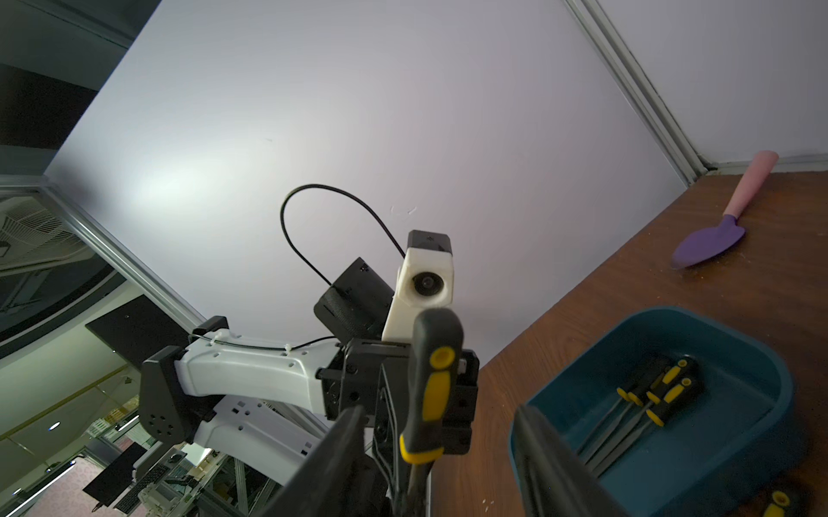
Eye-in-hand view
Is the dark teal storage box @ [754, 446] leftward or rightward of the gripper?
Right.
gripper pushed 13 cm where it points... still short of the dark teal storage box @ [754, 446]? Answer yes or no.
No.
